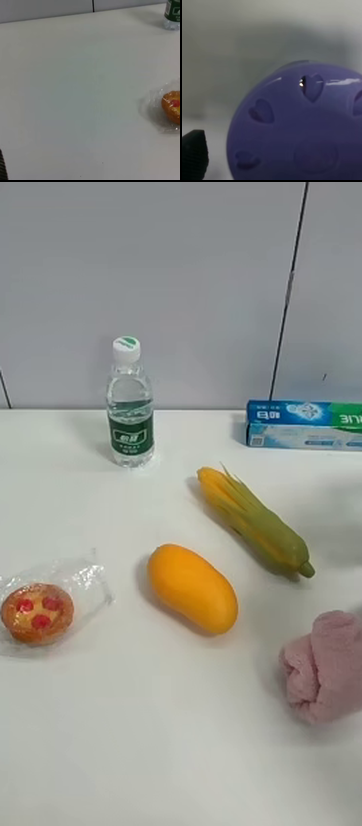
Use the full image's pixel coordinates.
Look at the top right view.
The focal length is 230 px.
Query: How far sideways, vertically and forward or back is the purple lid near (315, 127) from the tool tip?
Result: Right 0.4 cm, up 2.6 cm, back 2.2 cm
